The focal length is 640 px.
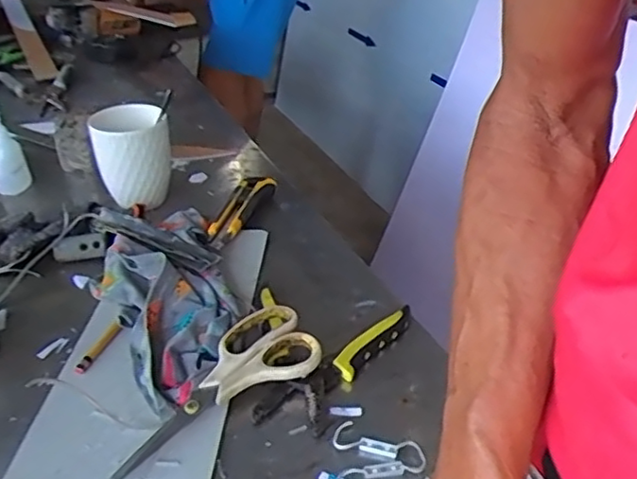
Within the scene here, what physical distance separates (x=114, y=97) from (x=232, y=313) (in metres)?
0.706

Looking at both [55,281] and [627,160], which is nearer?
[627,160]

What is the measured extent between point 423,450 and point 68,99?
82.1 cm

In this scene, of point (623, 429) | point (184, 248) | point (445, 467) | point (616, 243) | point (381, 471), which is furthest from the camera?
point (184, 248)

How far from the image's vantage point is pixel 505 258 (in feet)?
1.149

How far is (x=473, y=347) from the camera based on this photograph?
344 mm

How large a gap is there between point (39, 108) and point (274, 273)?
583 millimetres

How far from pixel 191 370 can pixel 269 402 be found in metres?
0.066

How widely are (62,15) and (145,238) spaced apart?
0.826 meters

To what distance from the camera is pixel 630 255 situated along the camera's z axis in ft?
0.846

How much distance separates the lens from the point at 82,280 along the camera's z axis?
611 mm

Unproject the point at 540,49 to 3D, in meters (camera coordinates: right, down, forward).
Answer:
(0.109, -0.094, 0.316)

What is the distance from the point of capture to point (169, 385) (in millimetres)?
479

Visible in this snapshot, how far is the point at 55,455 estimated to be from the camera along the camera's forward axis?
43.7 centimetres

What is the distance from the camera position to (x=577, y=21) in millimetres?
299

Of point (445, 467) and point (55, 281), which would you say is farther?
point (55, 281)

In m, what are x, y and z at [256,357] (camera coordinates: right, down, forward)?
(-0.048, 0.091, 0.493)

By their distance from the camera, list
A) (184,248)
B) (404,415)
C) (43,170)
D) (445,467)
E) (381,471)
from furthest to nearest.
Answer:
1. (43,170)
2. (184,248)
3. (404,415)
4. (381,471)
5. (445,467)

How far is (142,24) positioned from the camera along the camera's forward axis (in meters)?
1.350

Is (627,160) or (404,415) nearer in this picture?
(627,160)

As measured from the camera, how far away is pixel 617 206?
293mm

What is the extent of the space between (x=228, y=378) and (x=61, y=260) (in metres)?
0.249

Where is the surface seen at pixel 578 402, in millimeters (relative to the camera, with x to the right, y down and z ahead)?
(113, 71, 278)
